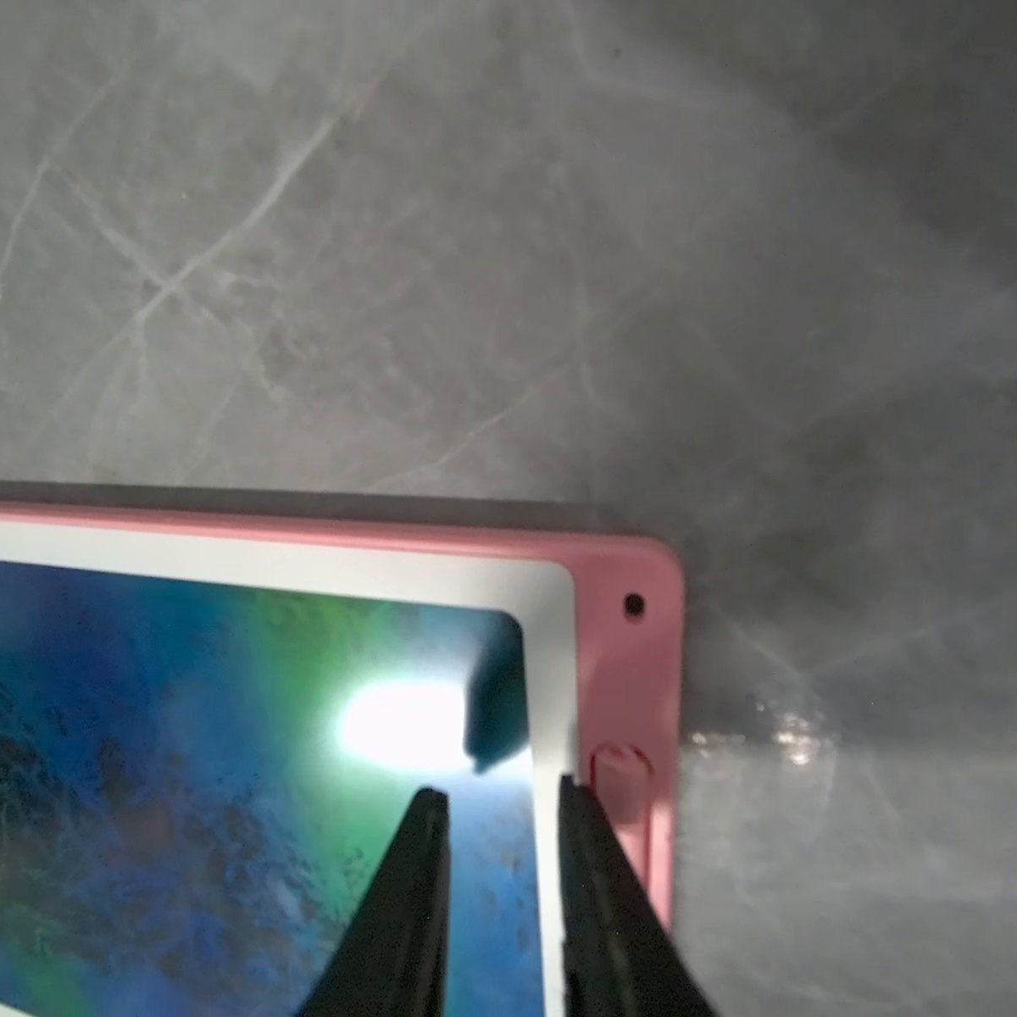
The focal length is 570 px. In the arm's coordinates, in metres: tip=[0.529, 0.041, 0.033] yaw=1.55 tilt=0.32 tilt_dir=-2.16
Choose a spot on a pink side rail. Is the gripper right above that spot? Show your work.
Pink side rail: pixel (629, 687)
Spot straight below the gripper: (488, 776)
Offset right in the picture ~ 0.024 m
Offset up in the picture ~ 0.023 m
Picture right, in the arm's axes = (cos(yaw), sin(yaw)) = (cos(1.55), sin(1.55)) = (0.021, 1.000)
Picture up, in the arm's axes = (-sin(yaw), cos(yaw)) = (-1.000, 0.021)
Move = offset right * picture right + offset up * picture up = 0.024 * (0.021, 1.000) + 0.023 * (-1.000, 0.021) = (-0.022, 0.024) m
New position = tip + move = (0.529, 0.041) + (-0.022, 0.024) = (0.507, 0.065) m
Distance to move = sqrt((-0.022)**2 + 0.024**2) = 0.033 m
Lined up (within 0.02 m)? 0.033 >= 0.02, so no
